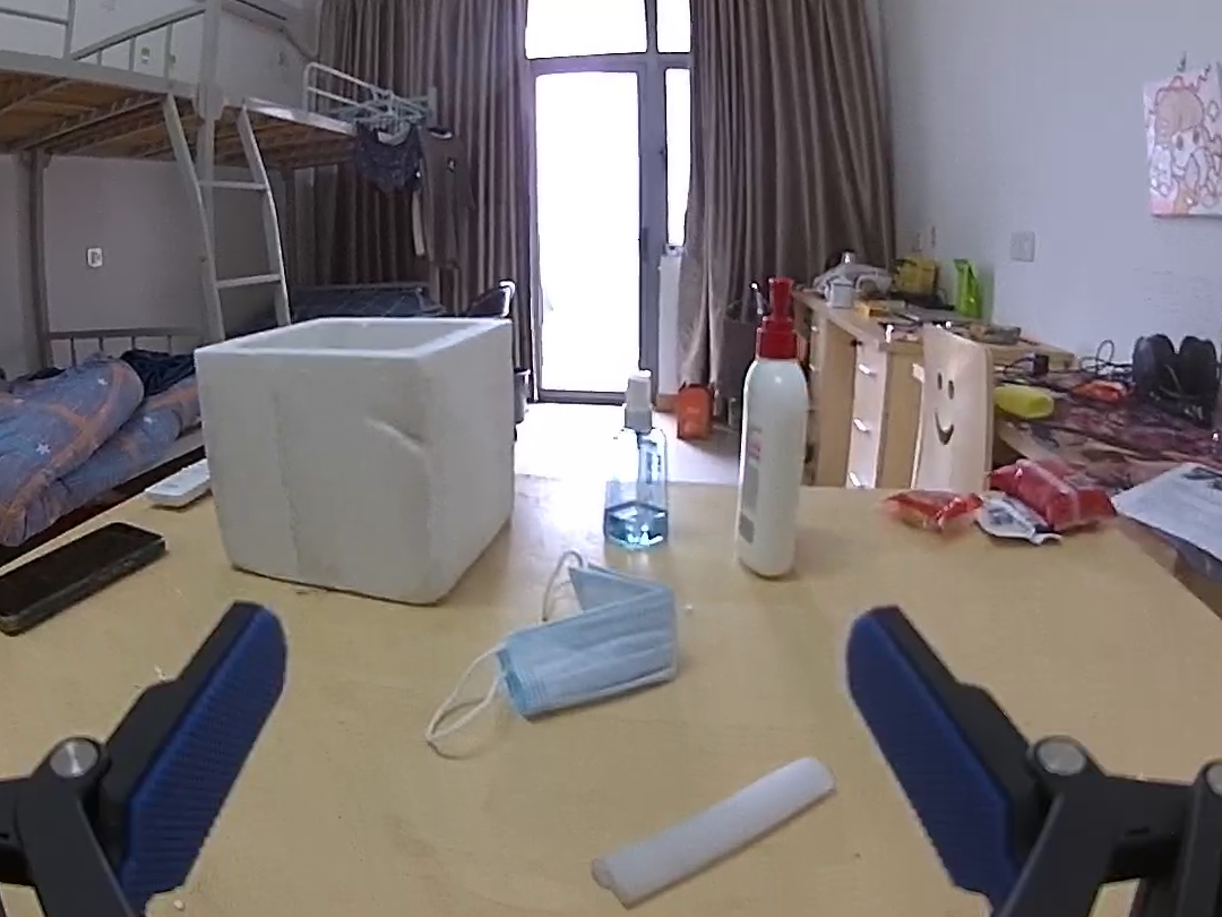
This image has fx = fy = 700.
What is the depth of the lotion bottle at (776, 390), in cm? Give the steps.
Physical size ~ 20.2 cm
Opposite edges: (766, 579), (783, 276)
Size in pixels = sqrt((783 - 766)**2 + (579 - 276)**2) = 303 px
Distance from the camera = focal length * physical size / size in pixels = 700 * 20.2 / 303 = 46.7 cm
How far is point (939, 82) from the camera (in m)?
2.372
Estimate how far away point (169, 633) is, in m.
0.369
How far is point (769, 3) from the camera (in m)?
3.200
